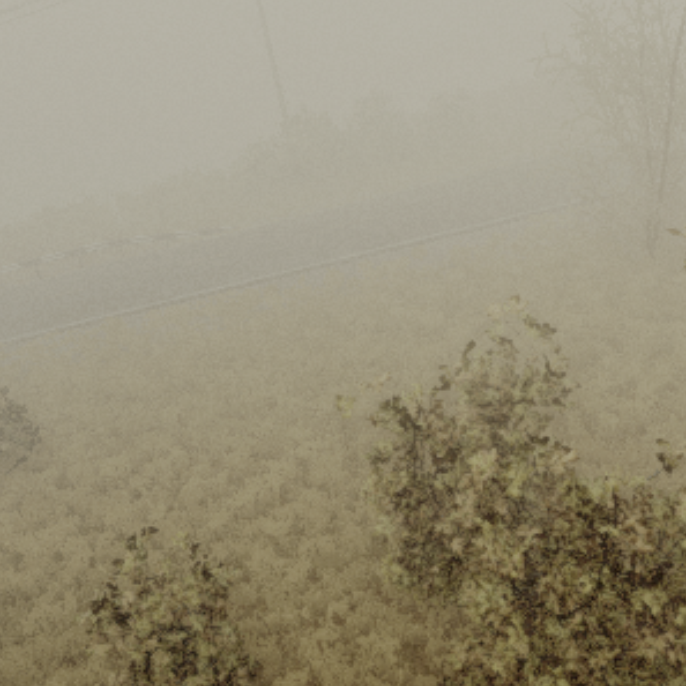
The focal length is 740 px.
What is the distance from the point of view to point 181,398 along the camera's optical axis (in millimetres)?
18569

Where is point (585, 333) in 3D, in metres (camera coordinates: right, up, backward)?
(5.52, 0.20, -17.07)

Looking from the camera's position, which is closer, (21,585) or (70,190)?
(21,585)

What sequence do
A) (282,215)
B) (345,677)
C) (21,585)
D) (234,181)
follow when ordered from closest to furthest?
(345,677), (21,585), (282,215), (234,181)

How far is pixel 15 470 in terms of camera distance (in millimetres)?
17287

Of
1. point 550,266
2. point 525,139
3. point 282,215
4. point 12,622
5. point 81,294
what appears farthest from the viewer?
point 525,139

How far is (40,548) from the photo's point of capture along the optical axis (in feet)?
45.1

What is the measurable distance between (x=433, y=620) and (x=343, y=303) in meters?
12.8

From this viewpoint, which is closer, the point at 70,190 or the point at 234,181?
the point at 234,181

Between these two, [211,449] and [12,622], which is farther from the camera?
[211,449]

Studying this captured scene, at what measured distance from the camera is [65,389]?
2066 cm

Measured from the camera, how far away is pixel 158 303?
2582 cm

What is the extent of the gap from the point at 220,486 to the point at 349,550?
152 inches

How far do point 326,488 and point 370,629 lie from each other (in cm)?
383

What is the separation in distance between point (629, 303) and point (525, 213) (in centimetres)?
910

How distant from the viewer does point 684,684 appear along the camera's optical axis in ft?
21.8

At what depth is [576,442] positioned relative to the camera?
13.6 m

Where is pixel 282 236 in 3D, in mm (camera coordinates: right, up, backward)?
(-2427, 4221, -29636)

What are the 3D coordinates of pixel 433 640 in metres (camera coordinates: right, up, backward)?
(1.21, -4.04, -9.90)

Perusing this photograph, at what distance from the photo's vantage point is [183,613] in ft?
26.4
